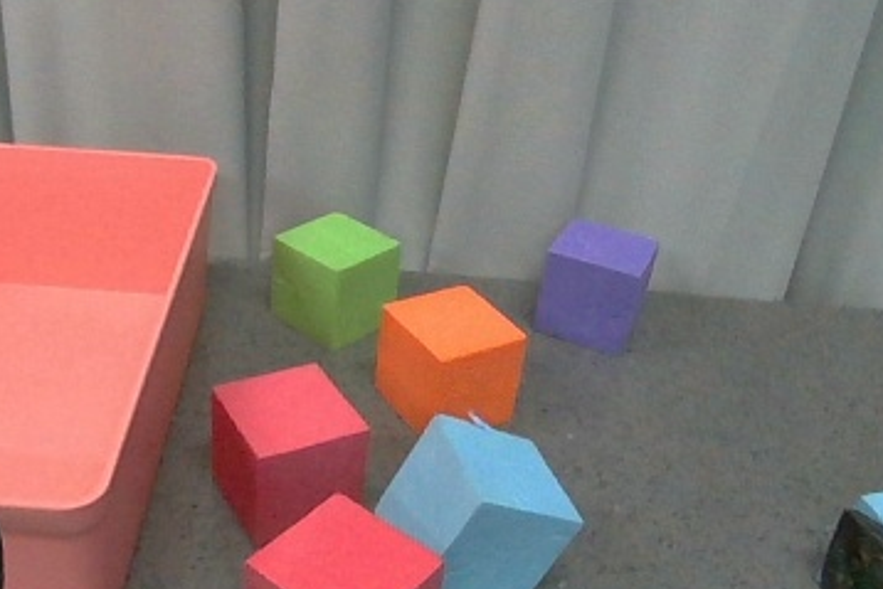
> Edge to edge, how wide is the purple cube seen at (598, 262)? Answer in a sentence.
That'd be about 0.064 m.
> the depth at the purple cube seen at (598, 262)? Answer in a sentence.
That's 0.627 m.
